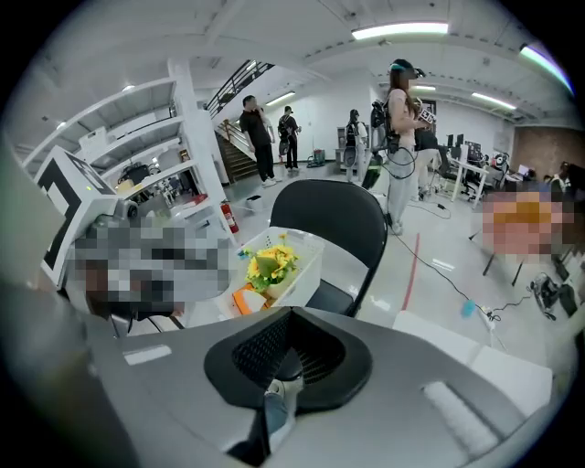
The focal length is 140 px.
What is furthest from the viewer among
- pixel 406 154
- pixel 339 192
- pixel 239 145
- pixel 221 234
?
pixel 239 145

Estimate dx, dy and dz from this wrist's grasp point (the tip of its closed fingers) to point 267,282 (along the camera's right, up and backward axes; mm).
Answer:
(-79, -95, -339)

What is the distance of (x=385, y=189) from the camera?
2.292 m

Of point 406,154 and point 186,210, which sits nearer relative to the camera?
point 406,154

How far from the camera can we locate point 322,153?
372.4cm

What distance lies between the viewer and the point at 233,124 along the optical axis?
427.1 cm

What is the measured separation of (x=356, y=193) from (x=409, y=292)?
948 mm

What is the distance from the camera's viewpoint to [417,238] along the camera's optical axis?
46.55 inches

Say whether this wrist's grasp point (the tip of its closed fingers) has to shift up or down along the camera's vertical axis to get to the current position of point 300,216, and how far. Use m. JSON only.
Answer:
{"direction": "up", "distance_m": 0.133}

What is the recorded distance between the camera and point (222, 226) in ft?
4.636

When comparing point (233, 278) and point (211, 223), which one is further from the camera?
point (211, 223)

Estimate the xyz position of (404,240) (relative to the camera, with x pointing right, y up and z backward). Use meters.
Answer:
(1.138, -0.022, -1.192)

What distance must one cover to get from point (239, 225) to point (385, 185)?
2.954 meters

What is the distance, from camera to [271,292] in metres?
0.492

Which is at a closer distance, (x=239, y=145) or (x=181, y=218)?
(x=181, y=218)

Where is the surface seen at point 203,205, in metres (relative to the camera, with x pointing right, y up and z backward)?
(-0.885, 0.330, -1.202)

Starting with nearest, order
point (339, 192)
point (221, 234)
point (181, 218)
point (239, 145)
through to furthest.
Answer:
point (339, 192), point (181, 218), point (221, 234), point (239, 145)

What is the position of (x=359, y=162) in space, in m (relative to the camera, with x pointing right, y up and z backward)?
(1.636, 1.885, -2.959)

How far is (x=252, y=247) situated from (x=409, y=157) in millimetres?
1230

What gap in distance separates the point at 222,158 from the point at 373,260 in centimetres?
399.1

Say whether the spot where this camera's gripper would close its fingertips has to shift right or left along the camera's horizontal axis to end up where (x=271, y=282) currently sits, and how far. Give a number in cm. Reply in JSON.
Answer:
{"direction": "left", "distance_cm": 6.8}

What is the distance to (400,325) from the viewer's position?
12.91 inches

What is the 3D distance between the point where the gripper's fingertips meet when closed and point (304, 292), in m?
0.341

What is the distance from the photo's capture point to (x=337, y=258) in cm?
119.9

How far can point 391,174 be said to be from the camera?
0.957m

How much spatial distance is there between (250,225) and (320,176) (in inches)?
91.26

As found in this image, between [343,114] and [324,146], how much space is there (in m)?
1.057
